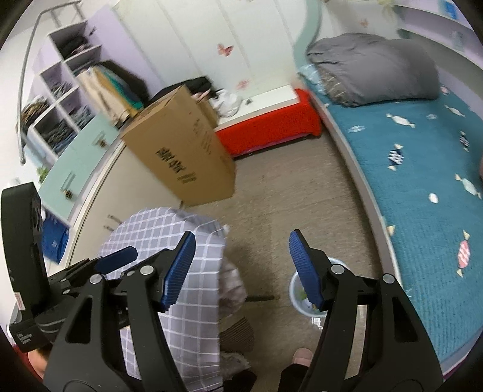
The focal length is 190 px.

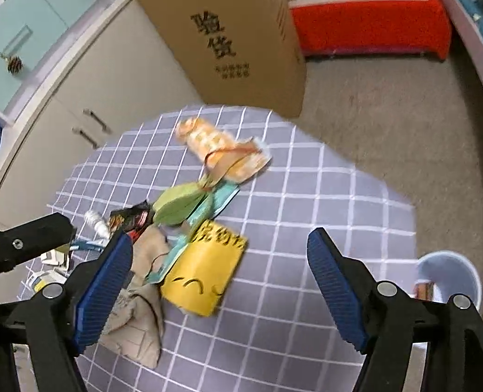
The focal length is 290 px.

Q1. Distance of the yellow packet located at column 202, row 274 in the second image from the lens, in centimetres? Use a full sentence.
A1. Along the camera's viewing axis, the yellow packet located at column 202, row 274 in the second image is 26.4 cm out.

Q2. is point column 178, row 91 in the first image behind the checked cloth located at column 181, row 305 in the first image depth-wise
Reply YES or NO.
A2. YES

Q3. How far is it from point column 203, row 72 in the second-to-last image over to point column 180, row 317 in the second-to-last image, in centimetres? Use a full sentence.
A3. Point column 180, row 317 in the second-to-last image lies at a distance from point column 203, row 72 in the second-to-last image of about 161.3 cm.

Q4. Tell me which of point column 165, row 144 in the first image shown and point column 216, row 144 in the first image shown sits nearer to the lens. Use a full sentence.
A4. Looking at point column 165, row 144 in the first image shown and point column 216, row 144 in the first image shown, the camera sits closer to point column 165, row 144 in the first image shown.

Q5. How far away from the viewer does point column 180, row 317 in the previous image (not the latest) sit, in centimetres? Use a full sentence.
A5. The depth of point column 180, row 317 in the previous image (not the latest) is 28.4 cm.

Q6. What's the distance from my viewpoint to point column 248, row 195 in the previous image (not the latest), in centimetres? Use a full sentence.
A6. As far as I can tell, point column 248, row 195 in the previous image (not the latest) is 136.5 cm from the camera.

